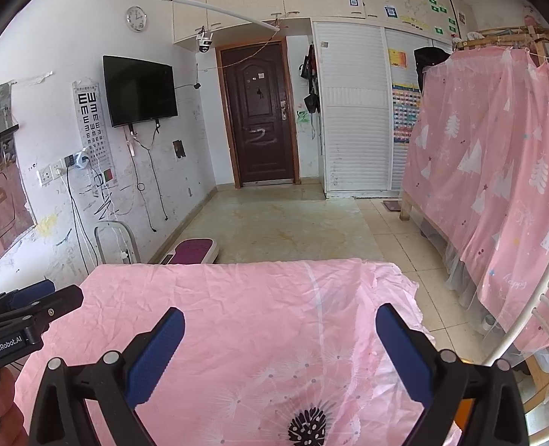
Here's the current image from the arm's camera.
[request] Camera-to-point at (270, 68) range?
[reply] about 2.46 m
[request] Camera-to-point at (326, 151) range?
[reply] about 2.31 m
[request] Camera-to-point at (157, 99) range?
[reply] about 1.60 m
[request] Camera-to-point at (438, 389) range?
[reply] about 0.04 m
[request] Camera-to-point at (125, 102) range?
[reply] about 1.22 m
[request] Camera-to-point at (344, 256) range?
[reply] about 1.56 m
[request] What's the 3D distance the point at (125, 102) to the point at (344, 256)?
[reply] about 1.93 m
